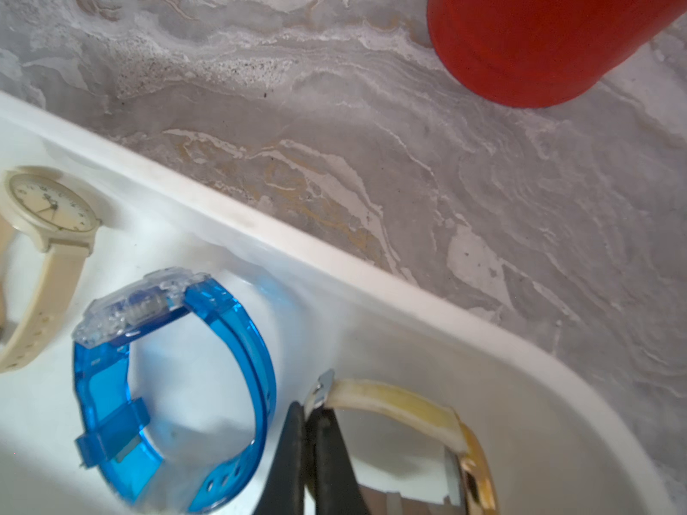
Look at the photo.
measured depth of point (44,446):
10.9 cm
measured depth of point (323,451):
7.2 cm
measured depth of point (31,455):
10.8 cm
